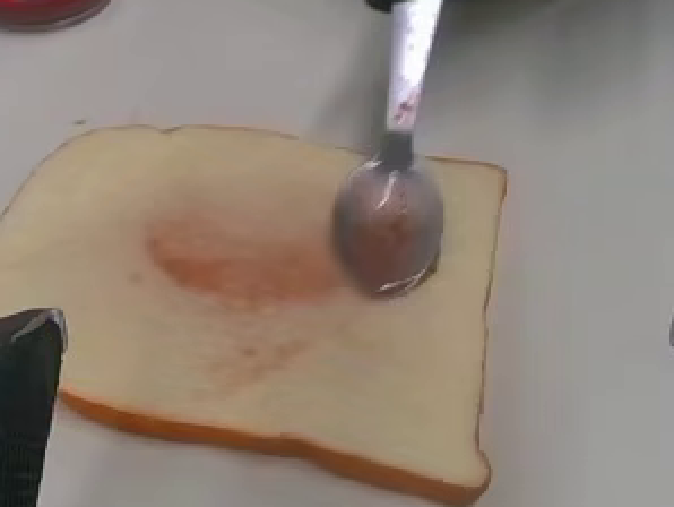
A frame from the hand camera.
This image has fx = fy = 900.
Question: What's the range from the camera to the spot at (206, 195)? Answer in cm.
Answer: The estimated depth of the spot at (206, 195) from the camera is 24.7 cm.

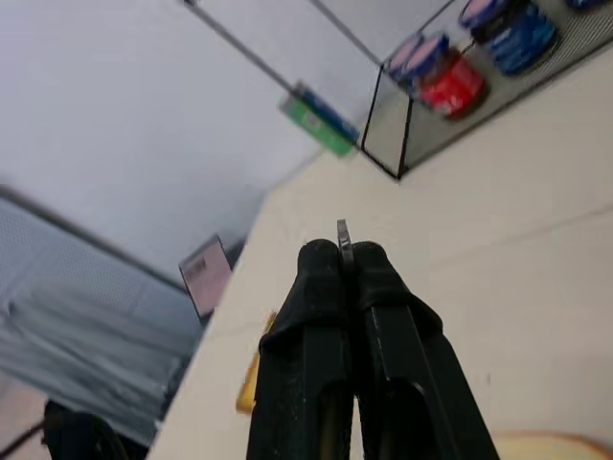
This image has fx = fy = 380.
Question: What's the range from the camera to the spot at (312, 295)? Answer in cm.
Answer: The estimated depth of the spot at (312, 295) from the camera is 6.9 cm.

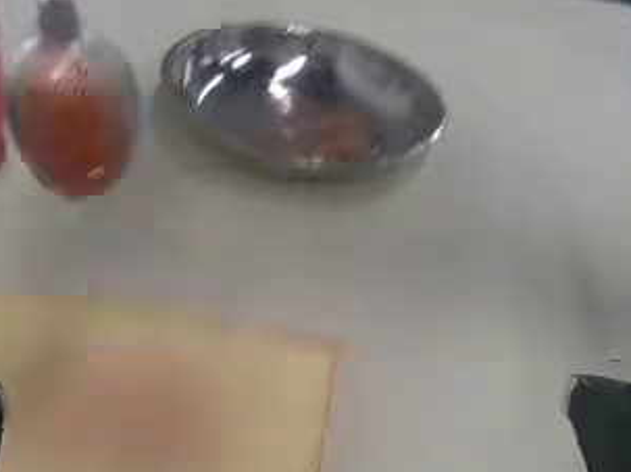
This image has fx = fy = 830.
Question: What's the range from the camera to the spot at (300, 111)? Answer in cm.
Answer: The estimated depth of the spot at (300, 111) from the camera is 42.8 cm.

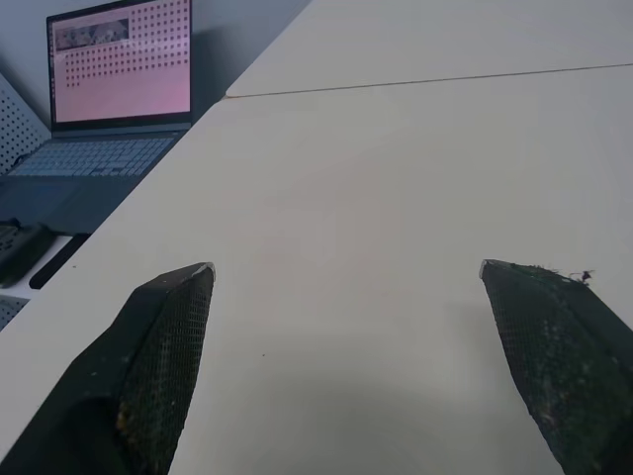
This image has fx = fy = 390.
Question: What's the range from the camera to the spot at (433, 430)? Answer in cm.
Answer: The estimated depth of the spot at (433, 430) from the camera is 9.9 cm.

